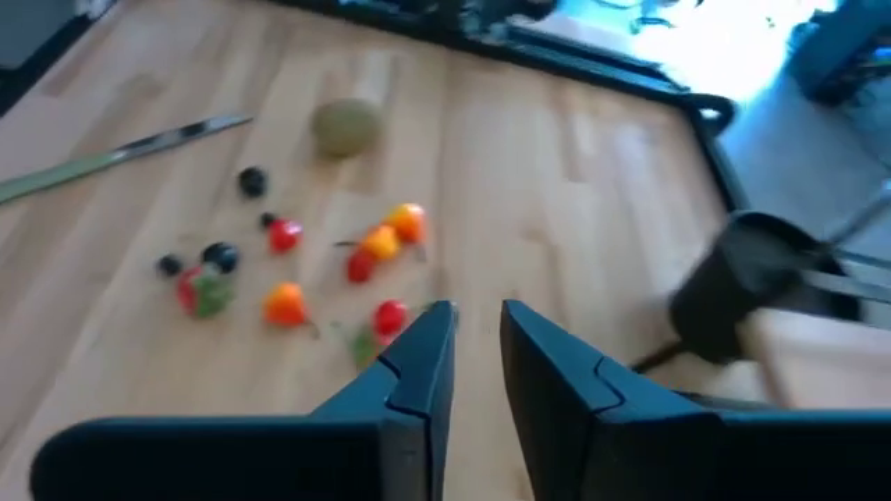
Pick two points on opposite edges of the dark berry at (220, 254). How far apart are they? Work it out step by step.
Physical size ≈ 2.3 cm
Endpoints: (208, 247), (237, 264)
Size in the image = √((237 − 208)² + (264 − 247)²) = 34 px
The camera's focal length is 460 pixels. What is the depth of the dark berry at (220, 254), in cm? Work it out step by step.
Distance from the camera = focal length × physical size ÷ size in the image = 460 × 2.3 ÷ 34 = 31.1 cm
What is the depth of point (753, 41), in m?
3.18
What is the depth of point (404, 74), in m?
0.54
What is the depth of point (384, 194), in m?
0.42
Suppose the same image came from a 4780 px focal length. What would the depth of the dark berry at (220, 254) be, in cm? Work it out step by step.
Distance from the camera = focal length × physical size ÷ size in the image = 4780 × 2.3 ÷ 34 = 323.4 cm
